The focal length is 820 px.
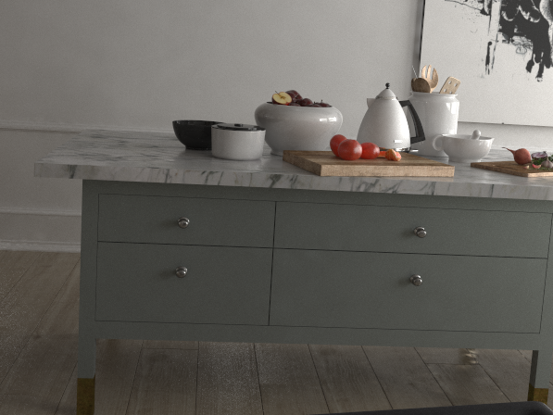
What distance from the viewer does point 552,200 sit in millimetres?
2295

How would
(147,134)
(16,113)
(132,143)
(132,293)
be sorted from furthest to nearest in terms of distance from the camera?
(16,113)
(147,134)
(132,143)
(132,293)

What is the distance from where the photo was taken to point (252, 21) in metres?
3.96

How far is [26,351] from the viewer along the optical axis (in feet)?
9.08

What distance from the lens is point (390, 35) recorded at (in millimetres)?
4018

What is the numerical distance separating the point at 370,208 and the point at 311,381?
2.28 feet

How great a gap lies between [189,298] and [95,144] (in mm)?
595

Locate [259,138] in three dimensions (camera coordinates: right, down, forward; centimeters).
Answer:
(-5, -20, 235)

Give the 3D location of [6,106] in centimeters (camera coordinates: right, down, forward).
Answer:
(-129, -49, 394)

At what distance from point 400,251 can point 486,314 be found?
0.32 m

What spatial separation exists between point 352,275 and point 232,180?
1.47 feet

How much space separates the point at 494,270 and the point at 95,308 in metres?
1.11

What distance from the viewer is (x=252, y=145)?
7.65 feet

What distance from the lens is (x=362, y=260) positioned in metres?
2.29

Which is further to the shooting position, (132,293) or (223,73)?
(223,73)

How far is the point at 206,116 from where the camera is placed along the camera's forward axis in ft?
13.2

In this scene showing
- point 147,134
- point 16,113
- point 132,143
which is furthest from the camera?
point 16,113

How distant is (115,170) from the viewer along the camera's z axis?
6.87 ft

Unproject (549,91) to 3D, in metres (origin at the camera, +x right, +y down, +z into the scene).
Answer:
(1.37, -0.58, 4.09)

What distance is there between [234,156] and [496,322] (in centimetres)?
88

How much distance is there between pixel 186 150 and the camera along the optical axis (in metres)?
2.49

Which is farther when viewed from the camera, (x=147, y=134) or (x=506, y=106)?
(x=506, y=106)
